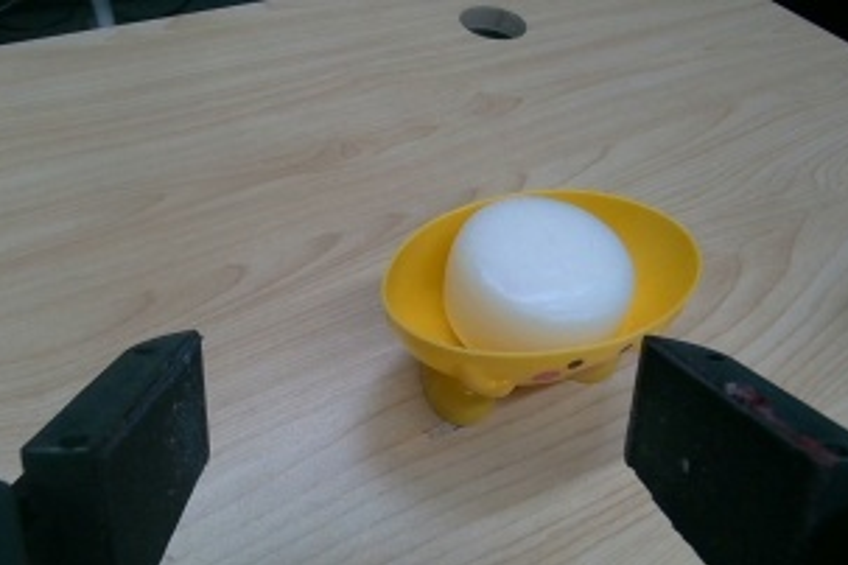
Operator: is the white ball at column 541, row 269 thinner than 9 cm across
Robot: Yes.
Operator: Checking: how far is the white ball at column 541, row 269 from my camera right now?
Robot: 20.6 cm, roughly.
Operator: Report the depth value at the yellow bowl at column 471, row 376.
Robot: 20.4 cm, roughly.
